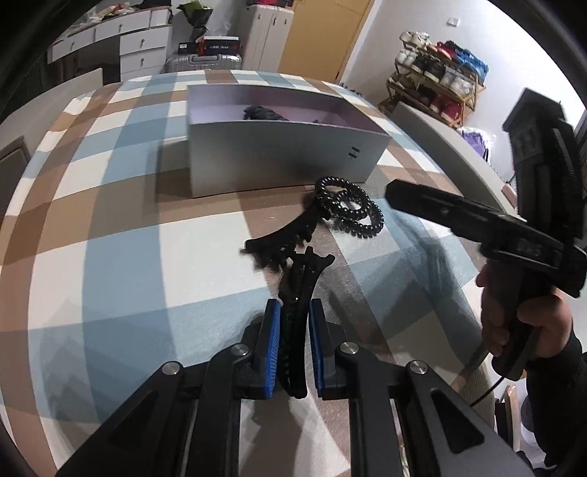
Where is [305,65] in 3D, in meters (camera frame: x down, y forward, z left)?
(-1.845, 1.681, -0.118)

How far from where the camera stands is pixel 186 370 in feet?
0.221

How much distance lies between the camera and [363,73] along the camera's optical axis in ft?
5.537

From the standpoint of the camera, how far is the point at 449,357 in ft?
0.459

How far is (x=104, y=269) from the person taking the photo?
10.9 cm

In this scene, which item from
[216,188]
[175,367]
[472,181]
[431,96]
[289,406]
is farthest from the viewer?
[431,96]

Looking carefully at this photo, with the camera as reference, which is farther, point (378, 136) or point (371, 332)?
point (378, 136)

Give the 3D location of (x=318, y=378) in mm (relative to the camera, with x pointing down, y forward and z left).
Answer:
(43, 68, -9)

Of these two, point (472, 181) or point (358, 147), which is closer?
point (358, 147)

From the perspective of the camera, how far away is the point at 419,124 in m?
0.415

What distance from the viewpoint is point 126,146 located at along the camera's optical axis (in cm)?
17.5

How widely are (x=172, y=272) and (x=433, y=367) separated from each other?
198 mm

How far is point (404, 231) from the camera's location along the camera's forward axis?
208 millimetres

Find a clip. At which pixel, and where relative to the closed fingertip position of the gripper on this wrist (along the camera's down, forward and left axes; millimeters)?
[294,330], offset (7, -16, 0)

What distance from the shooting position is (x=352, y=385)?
0.062 meters

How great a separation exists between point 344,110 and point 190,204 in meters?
0.205

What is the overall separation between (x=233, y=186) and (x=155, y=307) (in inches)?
4.19

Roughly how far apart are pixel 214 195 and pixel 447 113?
5.005 feet
